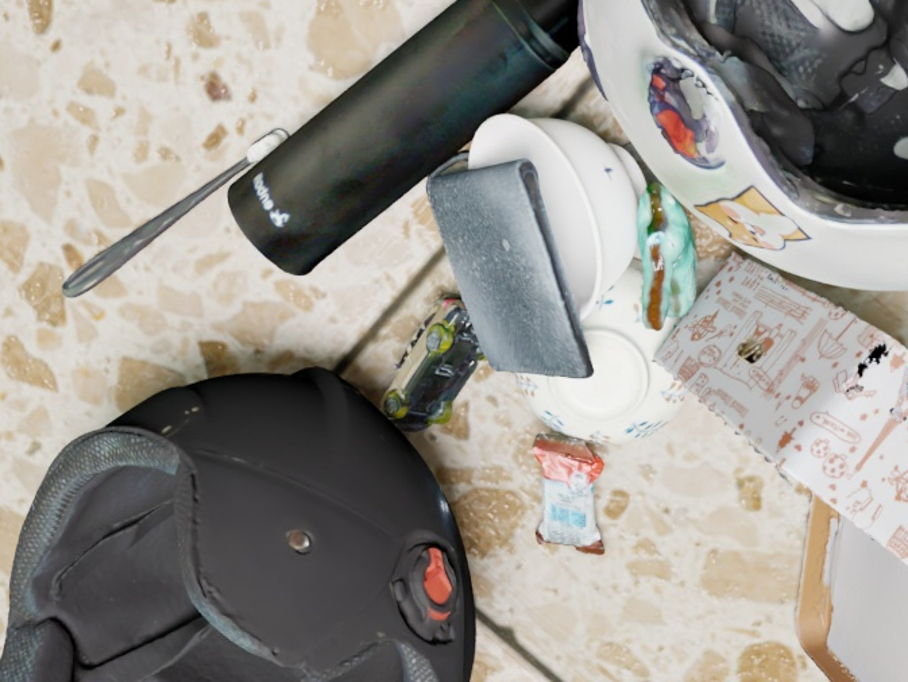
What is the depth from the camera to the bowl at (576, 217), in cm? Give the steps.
Edge pixels: (491, 117), (613, 286)
Actual size across the view ≈ 11.3 cm
Size in the image = √((613 − 491)² + (286 − 117)²) = 208 px
Focal length ≈ 1240 px
Depth = focal length × actual size ÷ size in the image = 1240 × 11.3 ÷ 208 = 67.4 cm
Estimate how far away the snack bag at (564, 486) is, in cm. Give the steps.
Edge pixels: (568, 439), (569, 546)
Actual size across the view ≈ 6.3 cm
Size in the image = √((569 − 568)² + (546 − 439)²) = 107 px
Depth = focal length × actual size ÷ size in the image = 1240 × 6.3 ÷ 107 = 73.0 cm
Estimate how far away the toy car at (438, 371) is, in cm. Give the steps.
Edge pixels: (464, 304), (396, 425)
Actual size across the view ≈ 8.2 cm
Size in the image = √((464 − 396)² + (425 − 304)²) = 139 px
Depth = focal length × actual size ÷ size in the image = 1240 × 8.2 ÷ 139 = 73.2 cm
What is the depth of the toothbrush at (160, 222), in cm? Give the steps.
Edge pixels: (63, 294), (286, 132)
Actual size across the view ≈ 16.7 cm
Size in the image = √((286 − 63)² + (294 − 132)²) = 276 px
Depth = focal length × actual size ÷ size in the image = 1240 × 16.7 ÷ 276 = 75.0 cm
